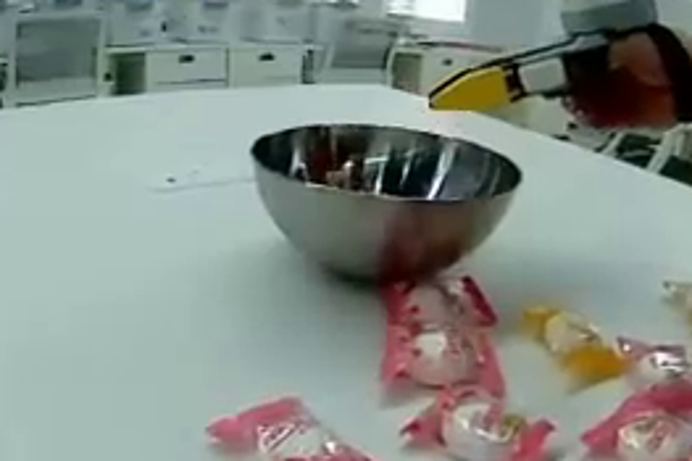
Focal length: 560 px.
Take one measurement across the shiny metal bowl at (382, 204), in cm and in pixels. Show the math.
Actual size ≈ 15.9 cm
Edges: (264, 202), (509, 202)
Apparent size = 509 − 264 = 245 px
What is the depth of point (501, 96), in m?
0.39
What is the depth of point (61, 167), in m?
0.58
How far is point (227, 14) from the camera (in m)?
2.38
